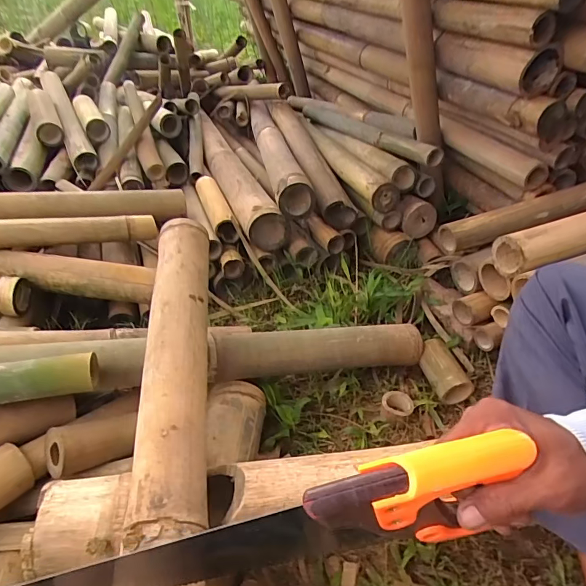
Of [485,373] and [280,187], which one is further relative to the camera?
[280,187]

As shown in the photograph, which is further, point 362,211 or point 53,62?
point 53,62

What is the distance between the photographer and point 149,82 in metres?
1.618

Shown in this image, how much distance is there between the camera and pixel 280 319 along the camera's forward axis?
2.848 feet

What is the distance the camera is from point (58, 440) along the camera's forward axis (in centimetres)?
50.7

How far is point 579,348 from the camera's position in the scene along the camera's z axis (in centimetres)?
41.6

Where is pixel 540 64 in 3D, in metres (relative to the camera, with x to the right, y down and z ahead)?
(0.400, -0.368, 0.685)

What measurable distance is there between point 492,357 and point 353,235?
0.391 metres

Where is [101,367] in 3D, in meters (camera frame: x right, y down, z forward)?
(-0.257, 0.099, 0.569)

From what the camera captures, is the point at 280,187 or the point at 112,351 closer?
the point at 112,351

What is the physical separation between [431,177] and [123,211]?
661 millimetres

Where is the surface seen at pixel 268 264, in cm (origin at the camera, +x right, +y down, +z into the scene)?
(-5.3, -6.1, 91.8)

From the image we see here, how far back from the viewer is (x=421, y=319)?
0.811 m

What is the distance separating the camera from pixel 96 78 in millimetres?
1358

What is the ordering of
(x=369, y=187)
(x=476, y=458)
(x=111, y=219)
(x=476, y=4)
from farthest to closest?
(x=369, y=187)
(x=111, y=219)
(x=476, y=4)
(x=476, y=458)

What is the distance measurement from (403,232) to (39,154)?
0.906 m

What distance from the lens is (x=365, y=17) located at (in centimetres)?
96.6

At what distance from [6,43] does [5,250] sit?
138.8 centimetres

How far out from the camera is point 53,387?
1.692 feet

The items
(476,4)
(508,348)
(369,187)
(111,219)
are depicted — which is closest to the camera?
(508,348)

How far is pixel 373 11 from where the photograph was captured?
940 millimetres

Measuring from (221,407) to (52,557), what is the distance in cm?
26.3

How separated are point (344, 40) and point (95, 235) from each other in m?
0.851
